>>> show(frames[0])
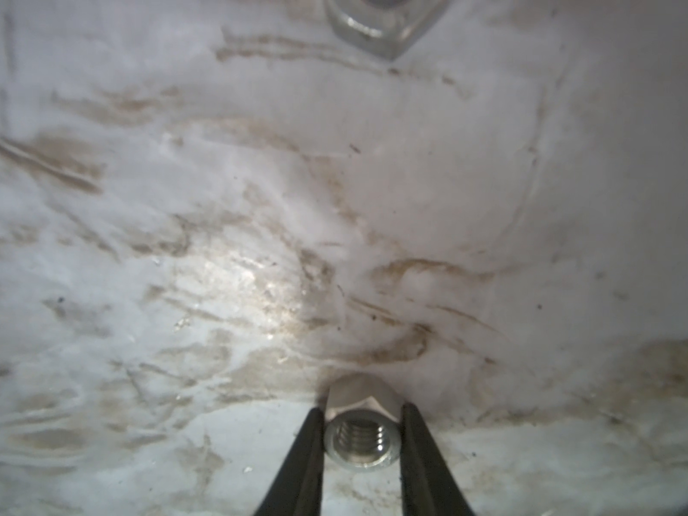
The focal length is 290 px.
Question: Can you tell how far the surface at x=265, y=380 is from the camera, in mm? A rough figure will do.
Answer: 96

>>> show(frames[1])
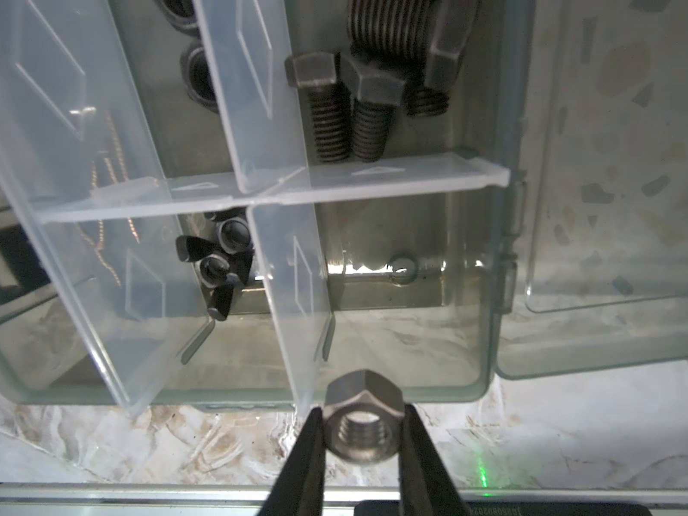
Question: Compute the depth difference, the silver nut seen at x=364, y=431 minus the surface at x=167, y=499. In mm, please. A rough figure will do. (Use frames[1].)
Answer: -154

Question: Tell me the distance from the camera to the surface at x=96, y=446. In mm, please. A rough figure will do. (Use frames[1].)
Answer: 227

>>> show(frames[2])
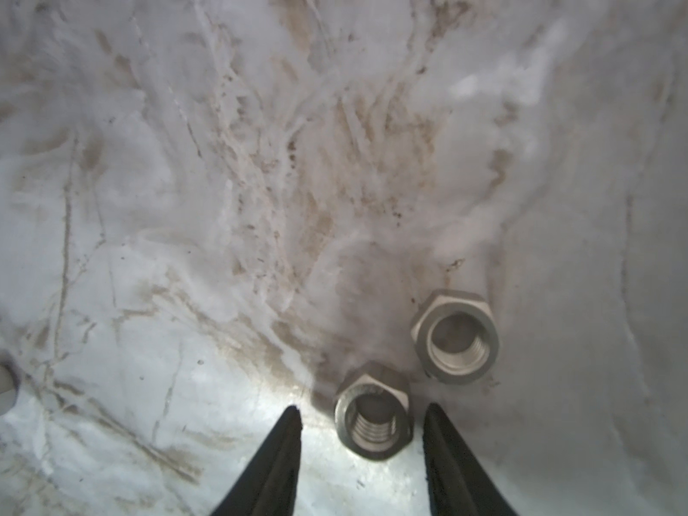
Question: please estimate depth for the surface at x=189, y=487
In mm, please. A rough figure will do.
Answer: 123

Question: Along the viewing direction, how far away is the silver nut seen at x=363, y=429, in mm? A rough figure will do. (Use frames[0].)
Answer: 90

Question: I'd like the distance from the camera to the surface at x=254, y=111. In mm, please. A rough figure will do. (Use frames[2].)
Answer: 104

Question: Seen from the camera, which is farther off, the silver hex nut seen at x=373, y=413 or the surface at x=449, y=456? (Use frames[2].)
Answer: silver hex nut seen at x=373, y=413

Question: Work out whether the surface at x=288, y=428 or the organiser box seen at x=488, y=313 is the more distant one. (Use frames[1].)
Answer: surface at x=288, y=428

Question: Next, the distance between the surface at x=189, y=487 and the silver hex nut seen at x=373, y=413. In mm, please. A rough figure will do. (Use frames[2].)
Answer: 86

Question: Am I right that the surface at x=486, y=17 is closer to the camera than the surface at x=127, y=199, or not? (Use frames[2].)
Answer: Yes

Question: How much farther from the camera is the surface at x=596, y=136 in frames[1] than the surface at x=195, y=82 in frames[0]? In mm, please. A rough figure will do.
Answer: 35

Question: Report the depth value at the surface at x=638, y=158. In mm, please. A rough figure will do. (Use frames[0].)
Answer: 63

